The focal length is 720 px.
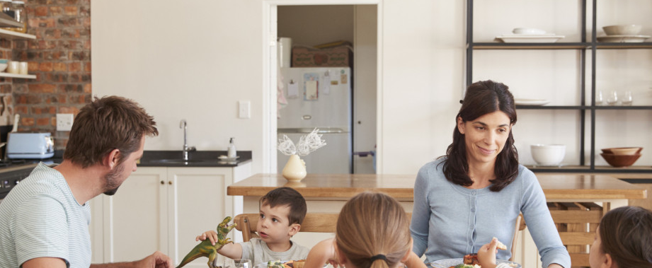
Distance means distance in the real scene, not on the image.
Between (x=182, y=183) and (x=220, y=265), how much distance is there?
219 cm

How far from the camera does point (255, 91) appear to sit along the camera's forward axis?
4.99 m

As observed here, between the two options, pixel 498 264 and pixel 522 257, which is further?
pixel 522 257

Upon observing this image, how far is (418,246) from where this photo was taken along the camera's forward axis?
7.69ft

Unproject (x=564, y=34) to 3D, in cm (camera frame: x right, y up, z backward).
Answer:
(159, 66, -475)

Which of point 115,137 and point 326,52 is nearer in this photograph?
point 115,137

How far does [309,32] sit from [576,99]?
143 inches

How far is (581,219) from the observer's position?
272 cm

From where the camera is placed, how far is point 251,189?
3261 millimetres

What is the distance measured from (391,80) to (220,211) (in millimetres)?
1446

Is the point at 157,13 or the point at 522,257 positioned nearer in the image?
the point at 522,257

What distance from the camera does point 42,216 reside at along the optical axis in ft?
5.31

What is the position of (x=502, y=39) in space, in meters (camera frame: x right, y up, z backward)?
(1.11, 0.60, -4.49)

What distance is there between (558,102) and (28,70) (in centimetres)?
373

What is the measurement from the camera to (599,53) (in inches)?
187

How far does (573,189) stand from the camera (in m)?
3.18

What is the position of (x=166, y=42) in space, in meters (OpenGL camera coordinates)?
(-1.12, 0.65, -5.05)

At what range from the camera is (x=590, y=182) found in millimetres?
3475

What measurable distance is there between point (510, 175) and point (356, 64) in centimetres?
498

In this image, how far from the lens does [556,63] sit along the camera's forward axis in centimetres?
477

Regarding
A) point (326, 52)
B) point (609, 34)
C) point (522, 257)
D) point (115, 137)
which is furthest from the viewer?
point (326, 52)

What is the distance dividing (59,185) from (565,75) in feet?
12.5

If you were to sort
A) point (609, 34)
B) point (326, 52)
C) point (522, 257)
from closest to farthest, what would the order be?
point (522, 257) < point (609, 34) < point (326, 52)
